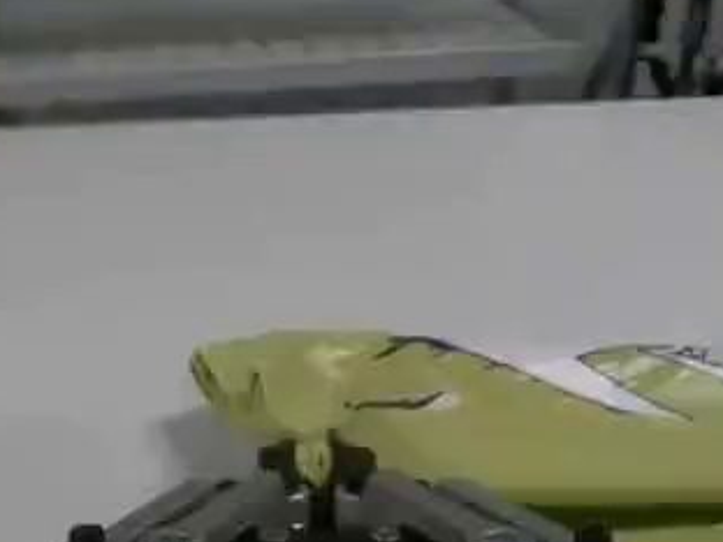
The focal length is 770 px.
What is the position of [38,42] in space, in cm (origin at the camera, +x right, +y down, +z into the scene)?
(-50.4, -35.7, 113.9)

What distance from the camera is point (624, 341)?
330 millimetres

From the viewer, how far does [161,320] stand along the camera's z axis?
13.26 inches

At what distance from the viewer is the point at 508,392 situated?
280mm

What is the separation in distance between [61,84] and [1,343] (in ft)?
2.502

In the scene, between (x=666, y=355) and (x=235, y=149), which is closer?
(x=666, y=355)

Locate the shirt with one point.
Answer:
(615, 415)

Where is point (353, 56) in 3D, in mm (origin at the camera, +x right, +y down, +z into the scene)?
(-14, -284, 1020)

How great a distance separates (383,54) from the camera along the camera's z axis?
1.029m

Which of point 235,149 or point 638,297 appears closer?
point 638,297

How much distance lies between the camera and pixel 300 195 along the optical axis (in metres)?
0.462

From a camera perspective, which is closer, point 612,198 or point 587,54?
point 612,198

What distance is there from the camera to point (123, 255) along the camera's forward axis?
39.0 centimetres

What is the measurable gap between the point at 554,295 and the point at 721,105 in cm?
33.1

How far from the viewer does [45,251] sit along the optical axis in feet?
1.290

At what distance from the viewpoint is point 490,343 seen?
327 mm

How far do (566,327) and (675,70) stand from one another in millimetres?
1009

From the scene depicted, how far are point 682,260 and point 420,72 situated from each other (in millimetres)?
703
